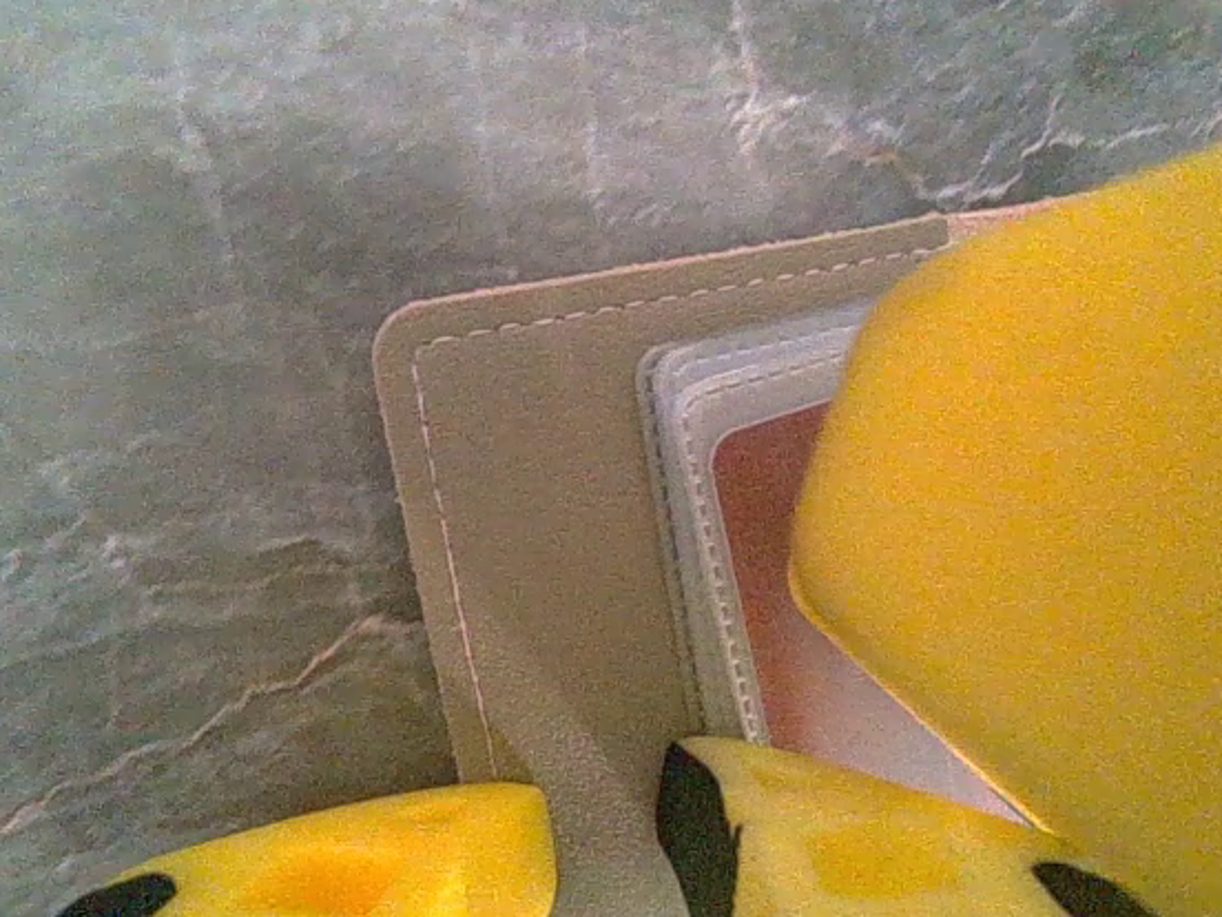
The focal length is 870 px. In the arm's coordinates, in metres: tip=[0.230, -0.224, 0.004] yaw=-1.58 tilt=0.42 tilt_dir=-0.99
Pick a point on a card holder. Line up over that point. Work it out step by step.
Card holder: at (536, 517)
Where the gripper would land: (600, 772)
Error right in the image ≈ -0.006 m
Error up in the image ≈ 0.029 m
Image right, in the arm's axes = (cos(yaw), sin(yaw)) = (cos(-1.58), sin(-1.58)) = (-0.009, -1.000)
Image up, in the arm's axes = (-sin(yaw), cos(yaw)) = (1.000, -0.009)
Move = error right · image right + error up · image up = -0.006 · (-0.009, -1.000) + 0.029 · (1.000, -0.009) = (0.029, 0.006) m
New position = tip + move = (0.230, -0.224) + (0.029, 0.006) = (0.259, -0.218) m
Length of the move = √(0.029² + 0.006²) = 0.030 m
Lined up before the move (within 0.02 m)? 0.030 ≥ 0.02, so no
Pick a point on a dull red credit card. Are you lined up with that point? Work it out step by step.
Dull red credit card: at (769, 559)
Where the gripper would land: (600, 772)
Error right in the image ≈ 0.018 m
Error up in the image ≈ 0.022 m
Image right, in the arm's axes = (cos(yaw), sin(yaw)) = (cos(-1.58), sin(-1.58)) = (-0.009, -1.000)
Image up, in the arm's axes = (-sin(yaw), cos(yaw)) = (1.000, -0.009)
Move = error right · image right + error up · image up = 0.018 · (-0.009, -1.000) + 0.022 · (1.000, -0.009) = (0.022, -0.018) m
New position = tip + move = (0.230, -0.224) + (0.022, -0.018) = (0.252, -0.242) m
Length of the move = √(0.022² + (-0.018)²) = 0.028 m
Lined up (within 0.02 m)? 0.028 ≥ 0.02, so no
